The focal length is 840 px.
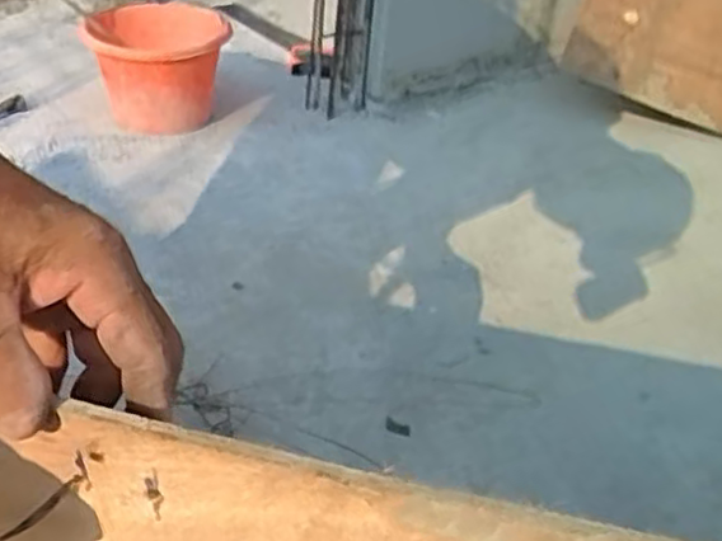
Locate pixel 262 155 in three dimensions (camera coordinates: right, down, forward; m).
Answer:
(-0.165, -0.187, 1.403)

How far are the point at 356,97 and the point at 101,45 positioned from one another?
0.456m

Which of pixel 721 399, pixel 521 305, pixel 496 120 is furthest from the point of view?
pixel 496 120

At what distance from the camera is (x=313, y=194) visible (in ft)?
4.175

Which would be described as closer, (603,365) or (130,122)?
(603,365)

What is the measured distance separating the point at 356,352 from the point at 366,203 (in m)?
0.359

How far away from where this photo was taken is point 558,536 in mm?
248

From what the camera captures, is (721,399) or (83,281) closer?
(83,281)

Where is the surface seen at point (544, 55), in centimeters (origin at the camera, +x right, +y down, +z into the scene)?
(35.9, -42.1, 174.2)

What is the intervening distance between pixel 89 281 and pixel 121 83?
1.140 meters

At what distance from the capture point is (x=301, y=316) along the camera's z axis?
1003 mm

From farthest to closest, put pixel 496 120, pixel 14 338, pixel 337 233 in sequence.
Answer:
pixel 496 120, pixel 337 233, pixel 14 338

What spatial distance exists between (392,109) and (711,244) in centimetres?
61.9

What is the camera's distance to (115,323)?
0.285 metres

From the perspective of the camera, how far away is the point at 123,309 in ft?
0.934

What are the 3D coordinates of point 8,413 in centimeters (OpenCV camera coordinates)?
(-11.4, 4.6, 26.2)

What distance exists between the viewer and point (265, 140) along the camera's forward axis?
1.460 metres

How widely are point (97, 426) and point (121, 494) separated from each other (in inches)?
1.28

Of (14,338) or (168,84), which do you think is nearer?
(14,338)

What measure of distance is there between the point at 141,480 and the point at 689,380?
766mm

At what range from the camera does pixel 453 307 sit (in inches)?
40.91

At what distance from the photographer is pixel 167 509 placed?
288 millimetres

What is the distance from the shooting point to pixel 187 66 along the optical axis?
135.4cm
